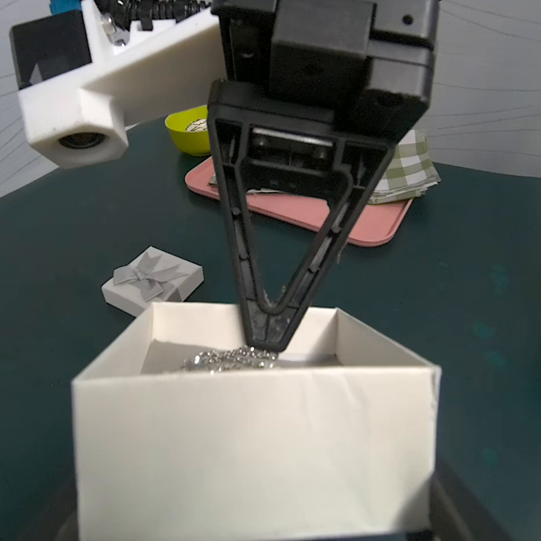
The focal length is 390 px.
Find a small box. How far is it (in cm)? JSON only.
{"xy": [292, 452], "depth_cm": 7.1}
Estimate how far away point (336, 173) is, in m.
0.127
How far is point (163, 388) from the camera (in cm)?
7.0
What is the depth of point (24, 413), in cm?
31.4
